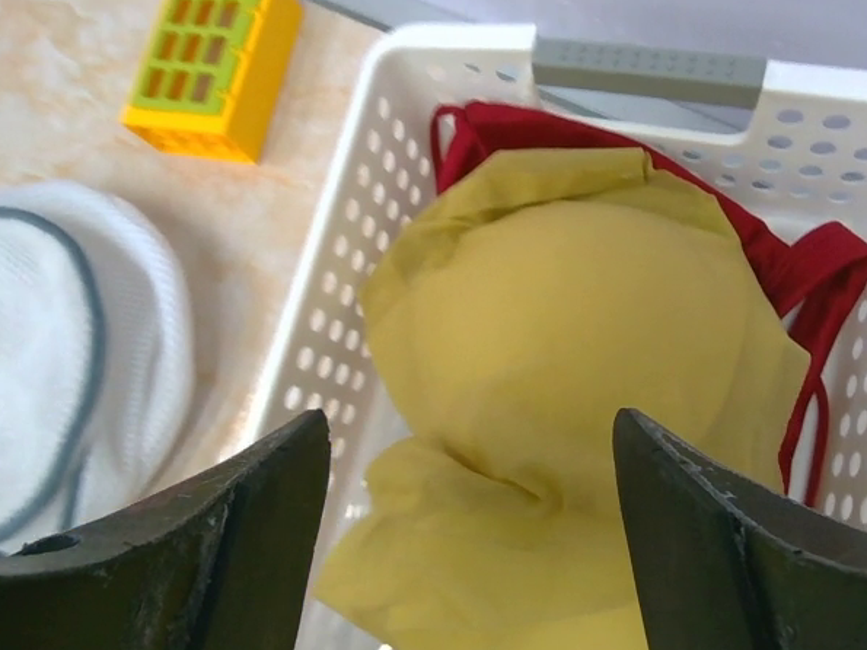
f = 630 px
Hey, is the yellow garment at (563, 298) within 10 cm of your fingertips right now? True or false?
True
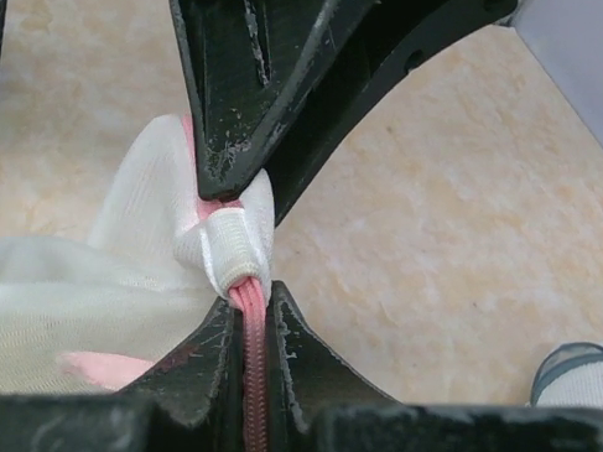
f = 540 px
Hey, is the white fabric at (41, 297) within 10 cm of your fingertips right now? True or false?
True
